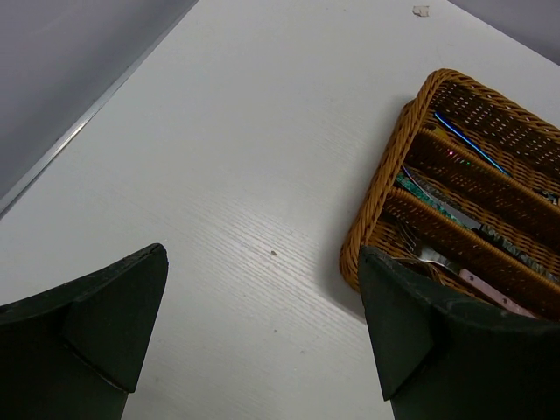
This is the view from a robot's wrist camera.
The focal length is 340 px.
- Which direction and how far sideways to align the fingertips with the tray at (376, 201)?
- Looks like 10.6 cm to the right.
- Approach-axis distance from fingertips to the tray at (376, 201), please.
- Still 14.3 cm.
